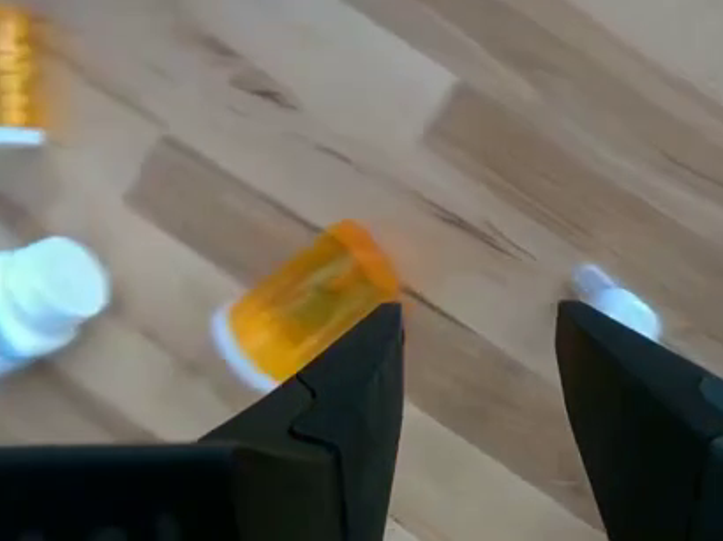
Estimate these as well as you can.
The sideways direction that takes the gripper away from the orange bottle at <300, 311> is right.
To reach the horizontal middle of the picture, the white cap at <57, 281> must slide right.
